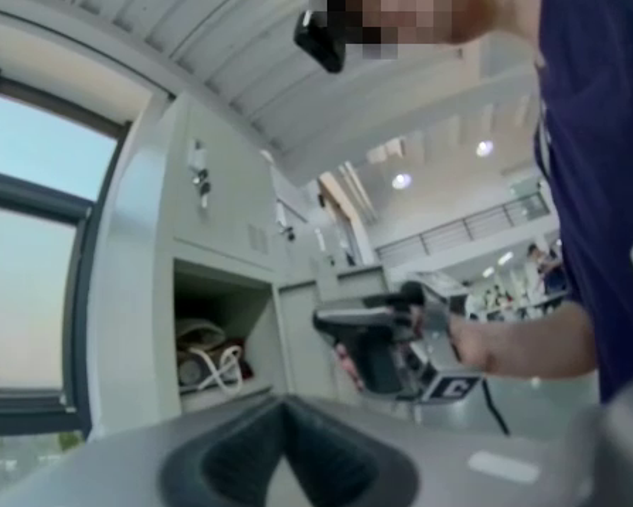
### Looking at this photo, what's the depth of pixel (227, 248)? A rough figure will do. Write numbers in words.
thirty-seven centimetres

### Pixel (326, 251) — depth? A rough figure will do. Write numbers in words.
eighty-nine centimetres

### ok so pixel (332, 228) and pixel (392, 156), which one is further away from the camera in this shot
pixel (392, 156)

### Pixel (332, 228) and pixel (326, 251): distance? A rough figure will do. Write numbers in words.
twenty-six centimetres

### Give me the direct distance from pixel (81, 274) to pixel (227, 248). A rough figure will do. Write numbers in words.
seventy-two centimetres

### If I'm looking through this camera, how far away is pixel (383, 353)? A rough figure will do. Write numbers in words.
twenty-three centimetres

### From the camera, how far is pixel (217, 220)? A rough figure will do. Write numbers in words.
thirty-eight centimetres

